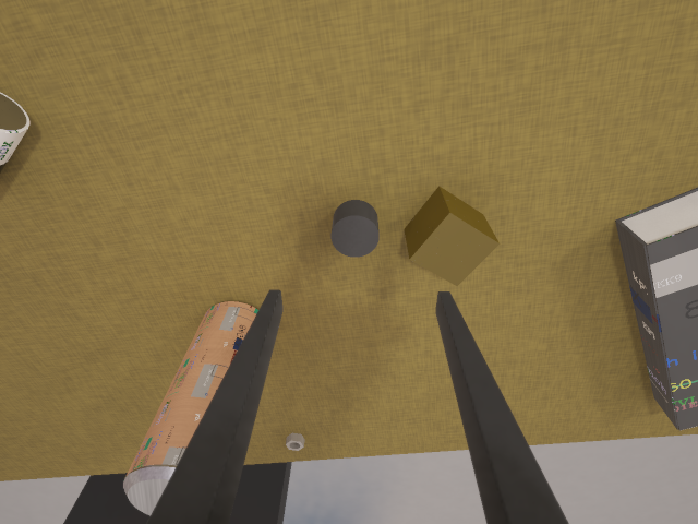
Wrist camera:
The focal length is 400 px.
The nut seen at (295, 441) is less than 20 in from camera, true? Yes.
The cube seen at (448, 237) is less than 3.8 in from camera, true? No.
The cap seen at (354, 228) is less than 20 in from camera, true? Yes.
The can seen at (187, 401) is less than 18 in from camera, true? Yes.
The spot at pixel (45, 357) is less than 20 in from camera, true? Yes.
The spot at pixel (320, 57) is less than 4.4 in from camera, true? No.
